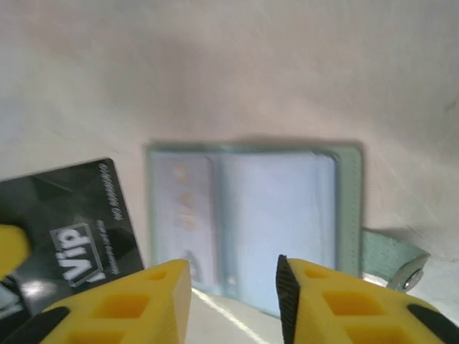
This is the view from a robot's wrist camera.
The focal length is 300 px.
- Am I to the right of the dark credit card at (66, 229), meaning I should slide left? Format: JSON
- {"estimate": true}
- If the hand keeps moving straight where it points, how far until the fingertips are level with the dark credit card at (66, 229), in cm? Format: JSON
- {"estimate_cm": 3.9}
